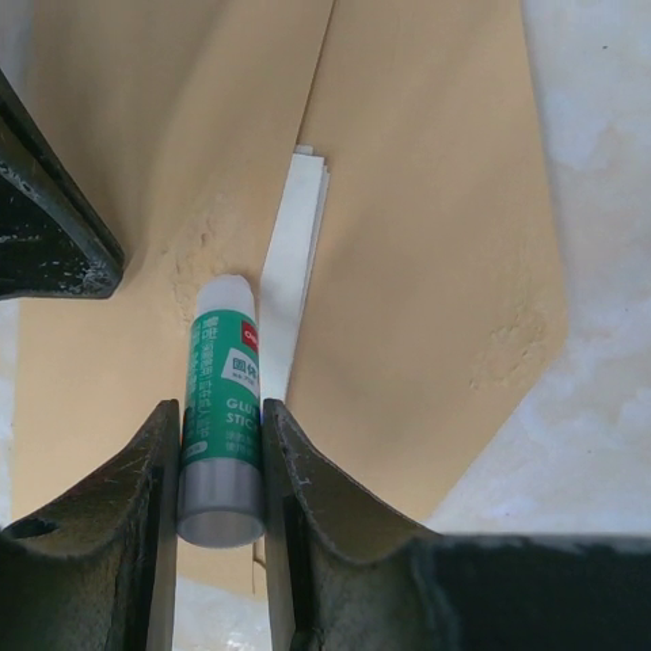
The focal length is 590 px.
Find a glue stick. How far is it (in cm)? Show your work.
Position in the image: (217, 412)
Edges: (185, 411), (258, 411)
Apparent size = 258 − 185 = 73 px
True size ≈ 1.7 cm
Depth = focal length × true size / apparent size = 590 × 1.7 / 73 = 13.7 cm
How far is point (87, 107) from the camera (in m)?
0.18
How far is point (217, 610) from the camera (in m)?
0.21
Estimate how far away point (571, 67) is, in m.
0.15
